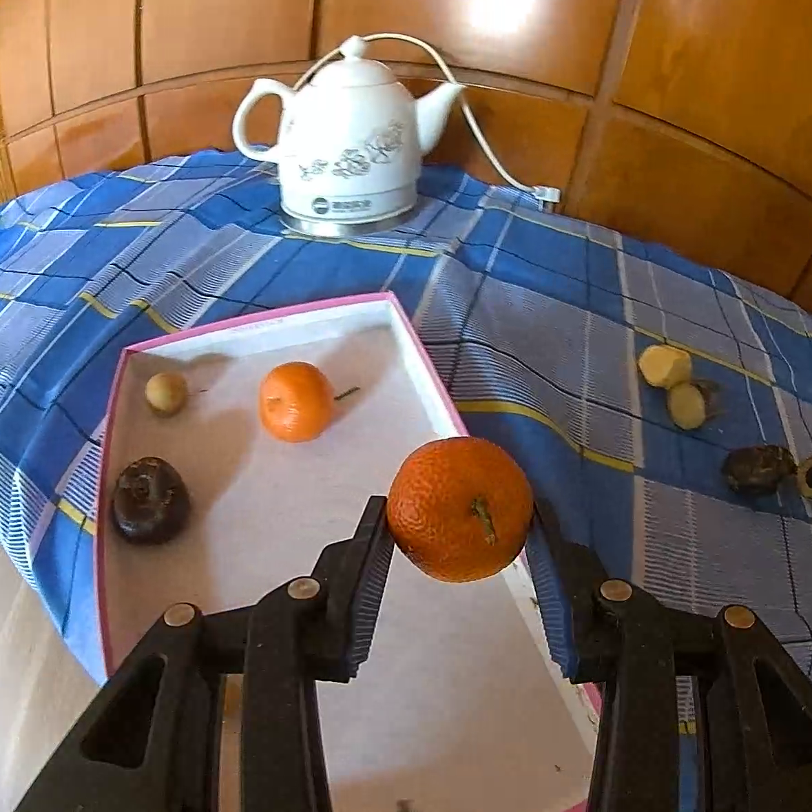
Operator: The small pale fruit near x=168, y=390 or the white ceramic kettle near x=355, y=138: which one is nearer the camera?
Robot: the small pale fruit
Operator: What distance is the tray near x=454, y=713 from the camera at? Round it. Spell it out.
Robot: fourteen centimetres
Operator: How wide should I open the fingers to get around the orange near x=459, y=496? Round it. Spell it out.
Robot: four centimetres
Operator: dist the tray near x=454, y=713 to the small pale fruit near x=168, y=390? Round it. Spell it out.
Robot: twenty-two centimetres
